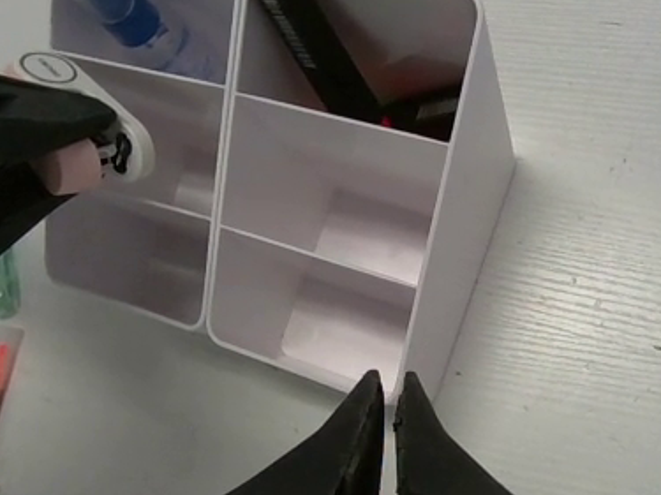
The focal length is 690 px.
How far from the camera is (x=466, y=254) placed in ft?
1.02

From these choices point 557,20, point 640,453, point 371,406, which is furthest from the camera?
point 557,20

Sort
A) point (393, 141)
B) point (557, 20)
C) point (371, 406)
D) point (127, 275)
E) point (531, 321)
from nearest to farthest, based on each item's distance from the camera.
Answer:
point (371, 406) → point (393, 141) → point (531, 321) → point (557, 20) → point (127, 275)

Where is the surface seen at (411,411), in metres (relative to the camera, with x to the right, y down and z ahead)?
(0.014, 0.029, 0.119)

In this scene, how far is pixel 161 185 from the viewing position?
1.351 feet

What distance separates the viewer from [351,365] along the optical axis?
0.36 metres

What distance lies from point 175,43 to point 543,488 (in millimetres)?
276

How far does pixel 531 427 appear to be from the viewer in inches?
12.53

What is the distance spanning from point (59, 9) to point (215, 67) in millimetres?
78

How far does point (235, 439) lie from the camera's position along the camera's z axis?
37.3 centimetres

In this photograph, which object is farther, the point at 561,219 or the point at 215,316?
the point at 561,219

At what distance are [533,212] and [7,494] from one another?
34.1 cm

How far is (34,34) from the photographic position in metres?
0.50

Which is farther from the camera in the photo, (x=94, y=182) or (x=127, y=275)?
(x=127, y=275)

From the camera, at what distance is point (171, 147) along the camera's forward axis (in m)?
0.41

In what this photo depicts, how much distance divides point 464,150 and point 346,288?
131mm

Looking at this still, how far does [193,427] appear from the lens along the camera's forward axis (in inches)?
15.13

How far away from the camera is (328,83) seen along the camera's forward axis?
0.970ft

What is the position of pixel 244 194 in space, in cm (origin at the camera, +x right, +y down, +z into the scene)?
(-3.7, -2.2, 31.1)

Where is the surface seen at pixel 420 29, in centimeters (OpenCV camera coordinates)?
(3.5, -8.4, 27.3)

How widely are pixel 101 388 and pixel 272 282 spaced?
0.14 meters

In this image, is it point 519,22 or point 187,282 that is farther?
point 187,282

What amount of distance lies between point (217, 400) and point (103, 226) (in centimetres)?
10.9
